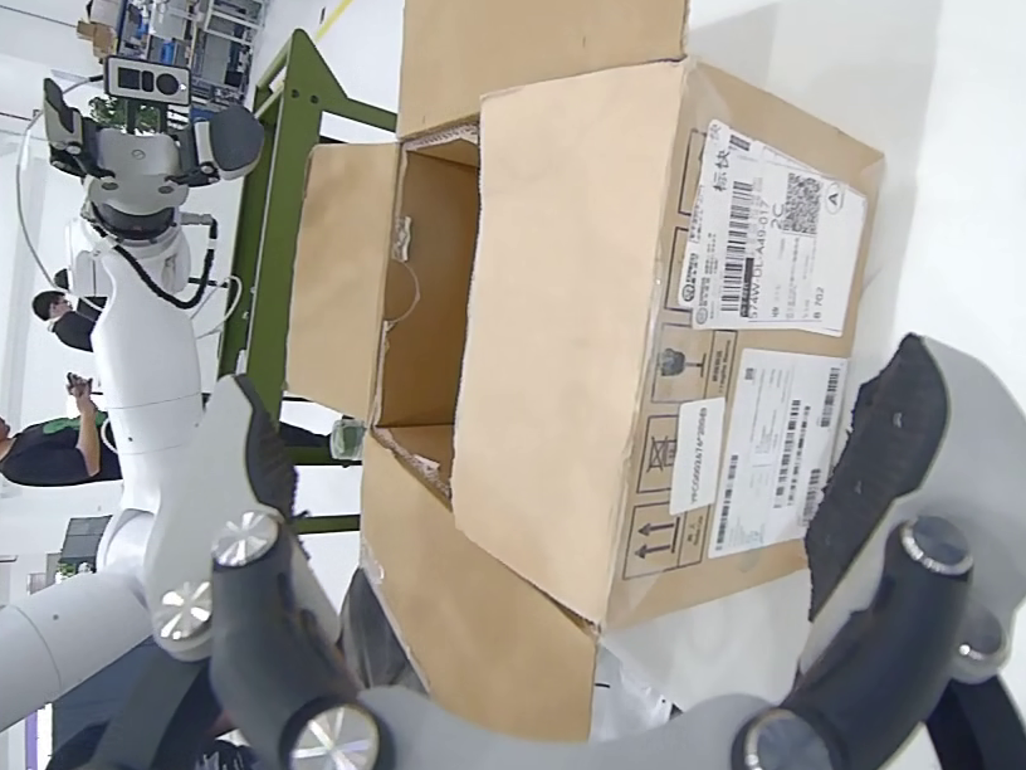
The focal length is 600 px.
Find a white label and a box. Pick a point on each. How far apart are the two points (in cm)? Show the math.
White label: at (787, 396), depth ≈ 29.3 cm
Box: at (597, 282), depth ≈ 25.1 cm
Gap across the image ≈ 10.8 cm
Depth gap = 29.3 - 25.1 = 4.2 cm
Straight-line distance = √(gap across the image² + depth gap²) = √(10.8² + 4.2²) = 11.6 cm
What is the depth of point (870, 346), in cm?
32.6
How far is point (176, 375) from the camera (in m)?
0.562
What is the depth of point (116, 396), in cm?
54.0
